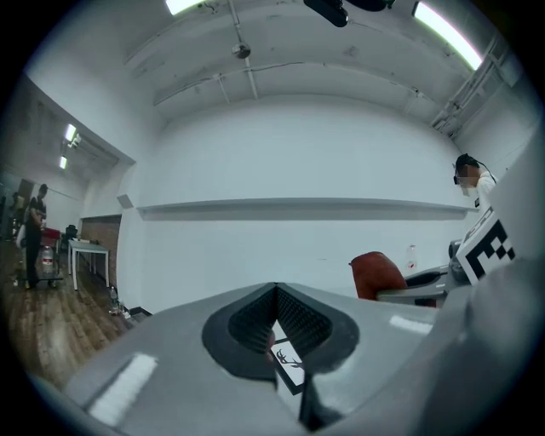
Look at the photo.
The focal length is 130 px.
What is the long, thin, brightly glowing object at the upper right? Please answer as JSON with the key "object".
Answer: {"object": "ceiling light"}
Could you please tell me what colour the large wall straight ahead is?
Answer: The large wall straight ahead is white.
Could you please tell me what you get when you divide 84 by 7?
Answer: It's 12.
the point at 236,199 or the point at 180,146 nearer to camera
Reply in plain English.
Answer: Of the point at 180,146 and the point at 236,199, the one nearer the lens is the point at 236,199.
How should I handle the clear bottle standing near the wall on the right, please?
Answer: Grip it gently around the middle and keep it upright so that it doesn't get squashed or tip over.
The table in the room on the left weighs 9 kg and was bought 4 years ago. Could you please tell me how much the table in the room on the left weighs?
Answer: The table in the room on the left weighs 9 kg.
